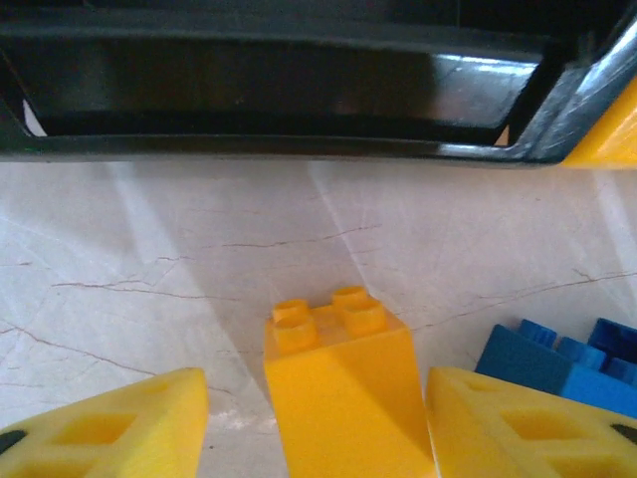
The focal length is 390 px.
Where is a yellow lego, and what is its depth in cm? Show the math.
Pixel: (343, 377)
Opposite edges: (273, 401), (419, 377)
Apparent size = sqrt((419 - 273)^2 + (401 - 377)^2) = 148 px
Real size ≈ 3.1 cm
Distance from the camera = focal length * real size / apparent size = 390 * 3.1 / 148 = 8.2 cm
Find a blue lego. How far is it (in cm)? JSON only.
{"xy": [593, 373], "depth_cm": 8.8}
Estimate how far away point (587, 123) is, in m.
0.075
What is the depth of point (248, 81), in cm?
6.8
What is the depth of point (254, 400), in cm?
11.2
